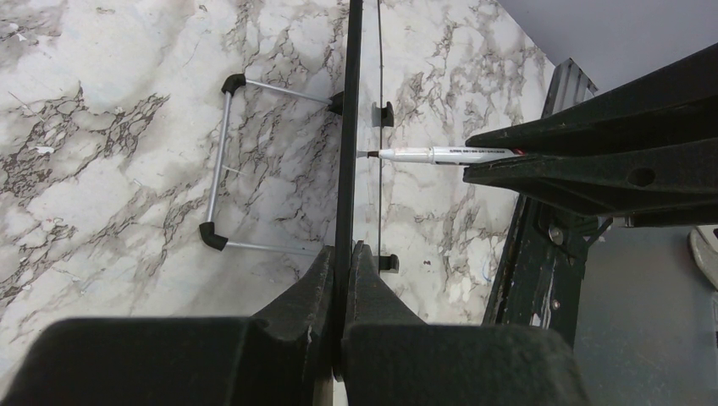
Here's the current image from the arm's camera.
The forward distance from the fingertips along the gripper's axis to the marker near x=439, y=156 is 6.5 cm.
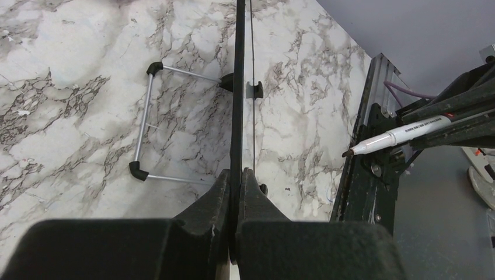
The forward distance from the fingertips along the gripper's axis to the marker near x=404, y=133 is 2.2 cm.
